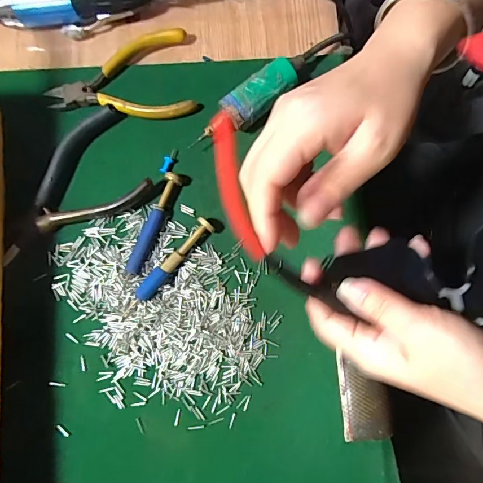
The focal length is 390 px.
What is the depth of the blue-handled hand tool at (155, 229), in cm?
30.9
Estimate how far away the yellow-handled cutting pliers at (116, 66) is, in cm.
33.0
